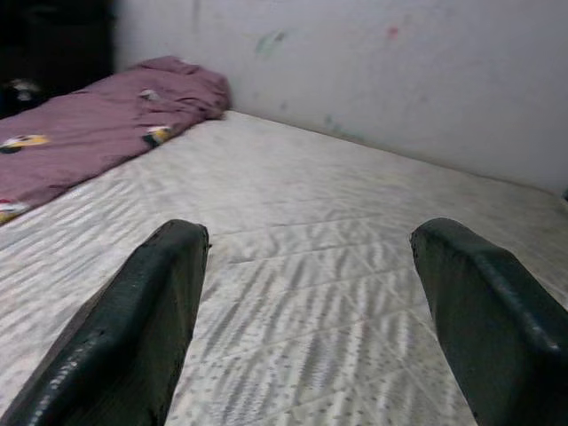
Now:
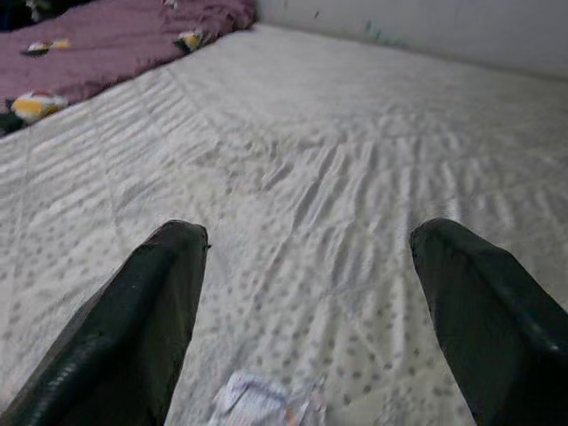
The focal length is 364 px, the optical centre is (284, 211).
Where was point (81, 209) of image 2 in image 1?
[11, 335]
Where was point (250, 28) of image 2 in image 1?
[220, 118]
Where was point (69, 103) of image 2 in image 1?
[30, 208]
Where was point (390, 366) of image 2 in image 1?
out of view
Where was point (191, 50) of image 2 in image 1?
[158, 143]
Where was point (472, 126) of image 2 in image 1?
[401, 234]
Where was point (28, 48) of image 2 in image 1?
[4, 144]
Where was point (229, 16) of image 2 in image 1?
[200, 108]
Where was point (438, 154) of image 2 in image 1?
[361, 269]
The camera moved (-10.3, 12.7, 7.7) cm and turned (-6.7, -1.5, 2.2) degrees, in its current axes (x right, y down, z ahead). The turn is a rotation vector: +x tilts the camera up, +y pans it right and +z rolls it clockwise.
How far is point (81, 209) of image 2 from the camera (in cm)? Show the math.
Match in image 1: (11, 335)
Lens distortion: small
Corrected for the turn = (11, 335) rotated by (6.7, 1.5, -2.2) degrees = (38, 297)
Shift in y = 297 - 209 = 88 px
Pixels from centre = 297 - 211 = 86 px
Depth = (focal length * move down - pixels from centre * move ahead) / shift = (364 * 12.7 - 86 * 7.7) / 88 = (4622.8 - 662.2) / 88 = 3960.6 / 88 = 45.0 cm
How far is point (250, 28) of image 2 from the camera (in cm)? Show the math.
Match in image 1: (220, 118)
Lens distortion: small
Corrected for the turn = (220, 118) rotated by (6.7, 1.5, -2.2) degrees = (223, 74)
Shift in y = 74 - 28 = 46 px
Pixels from centre = 74 - 211 = -137 px
Depth = (focal length * move down - pixels from centre * move ahead) / shift = (364 * 12.7 - (-137) * 7.7) / 46 = (4622.8 - (-1054.9)) / 46 = 5677.7 / 46 = 123.4 cm
